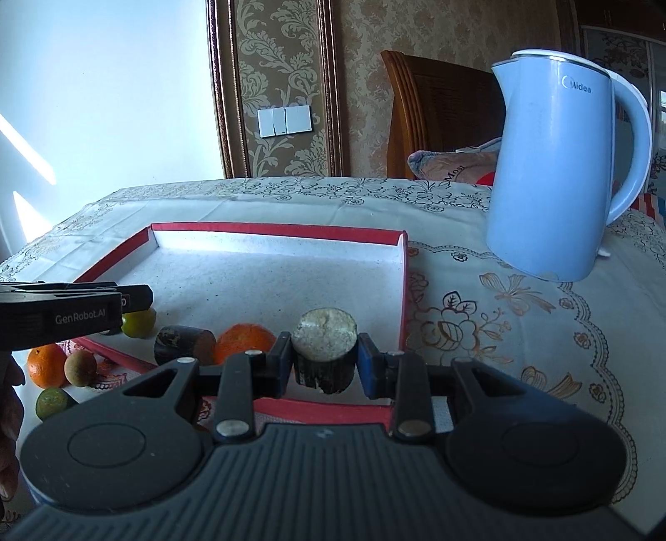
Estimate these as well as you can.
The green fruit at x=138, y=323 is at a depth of 22 cm.
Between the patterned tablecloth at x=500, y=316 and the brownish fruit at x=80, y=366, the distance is 34 cm.
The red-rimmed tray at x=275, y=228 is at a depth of 32 cm.
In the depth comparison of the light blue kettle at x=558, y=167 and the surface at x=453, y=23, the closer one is the light blue kettle at x=558, y=167.
